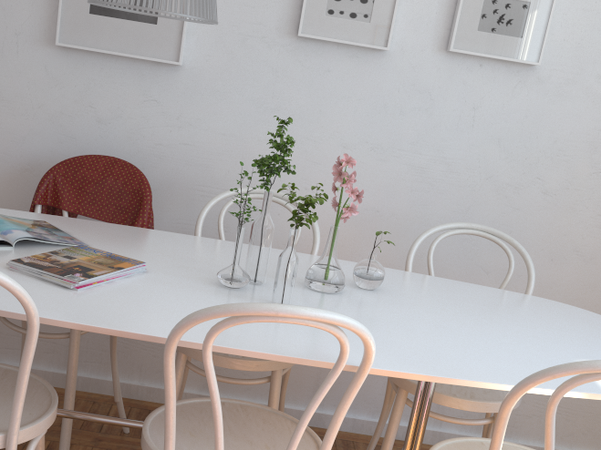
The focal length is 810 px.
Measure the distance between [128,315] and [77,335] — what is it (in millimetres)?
816

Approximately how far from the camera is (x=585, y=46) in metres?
2.86

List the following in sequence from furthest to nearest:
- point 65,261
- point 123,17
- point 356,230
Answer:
point 356,230 → point 123,17 → point 65,261

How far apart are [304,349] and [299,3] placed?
5.09 ft

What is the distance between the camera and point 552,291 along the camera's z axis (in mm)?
3021

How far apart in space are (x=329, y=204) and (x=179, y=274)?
1048mm

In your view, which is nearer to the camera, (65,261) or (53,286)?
(53,286)

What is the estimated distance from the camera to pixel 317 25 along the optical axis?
9.07ft

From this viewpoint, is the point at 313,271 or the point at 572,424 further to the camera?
the point at 572,424

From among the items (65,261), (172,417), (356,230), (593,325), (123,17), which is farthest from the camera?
(356,230)

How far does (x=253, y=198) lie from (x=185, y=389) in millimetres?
885

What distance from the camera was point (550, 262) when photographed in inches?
118

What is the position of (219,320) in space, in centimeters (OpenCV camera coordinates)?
(-17, 20, 169)

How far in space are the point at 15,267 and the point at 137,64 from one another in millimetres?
1224

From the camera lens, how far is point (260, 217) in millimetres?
1984

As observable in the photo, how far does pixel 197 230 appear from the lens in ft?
8.31

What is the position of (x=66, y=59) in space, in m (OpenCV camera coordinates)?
(-0.81, -0.57, 2.79)

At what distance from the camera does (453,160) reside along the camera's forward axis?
9.56 feet

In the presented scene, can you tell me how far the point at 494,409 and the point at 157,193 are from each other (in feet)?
4.55

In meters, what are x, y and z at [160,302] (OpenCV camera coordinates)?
(-0.30, 0.17, 1.73)

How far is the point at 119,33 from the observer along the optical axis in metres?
2.74

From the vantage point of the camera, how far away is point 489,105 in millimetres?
2881
